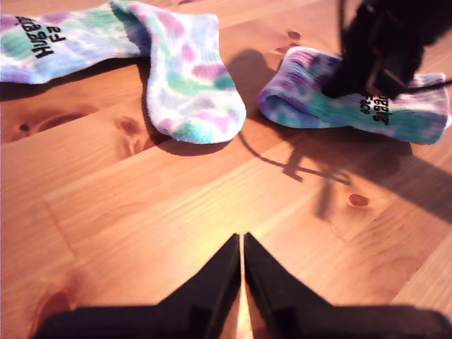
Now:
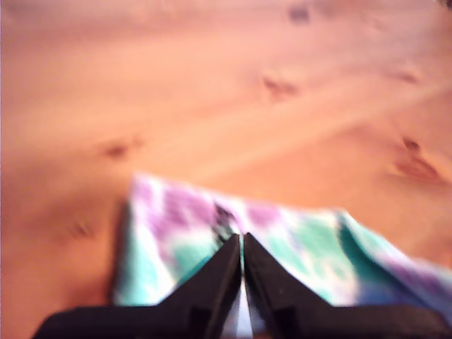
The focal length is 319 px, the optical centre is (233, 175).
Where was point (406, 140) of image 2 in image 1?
[289, 31]
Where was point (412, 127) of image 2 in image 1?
[297, 22]
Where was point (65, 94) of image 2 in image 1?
out of view
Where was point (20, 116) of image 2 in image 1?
out of view
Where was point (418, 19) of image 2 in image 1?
out of view
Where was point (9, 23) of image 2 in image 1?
out of view
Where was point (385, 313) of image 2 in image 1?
on the gripper
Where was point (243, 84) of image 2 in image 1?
out of view
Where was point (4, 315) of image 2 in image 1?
out of view
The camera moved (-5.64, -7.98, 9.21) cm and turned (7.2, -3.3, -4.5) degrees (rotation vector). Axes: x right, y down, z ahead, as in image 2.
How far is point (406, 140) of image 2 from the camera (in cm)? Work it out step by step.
Same point in image 1: (289, 31)
Lens distortion: small
Corrected for the turn = (289, 31) rotated by (-7.2, 3.3, 4.5) degrees = (314, 81)
Parallax in x = 314 - 406 = -92 px
Pixels from centre = 314 - 233 = 81 px
Depth = (focal length * move right - pixels from centre * move ahead) / parallax = (319 * (-5.64) - 81 * 9.21) / (-92) = (-1799.16 - 746.01) / (-92) = -2545.17 / (-92) = 27.7 cm
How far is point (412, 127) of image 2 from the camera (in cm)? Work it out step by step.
Same point in image 1: (297, 22)
Lens distortion: small
Corrected for the turn = (297, 22) rotated by (-7.2, 3.3, 4.5) degrees = (323, 73)
Parallax in x = 323 - 412 = -89 px
Pixels from centre = 323 - 233 = 90 px
Depth = (focal length * move right - pixels from centre * move ahead) / parallax = (319 * (-5.64) - 90 * 9.21) / (-89) = (-1799.16 - 828.9) / (-89) = -2628.06 / (-89) = 29.5 cm
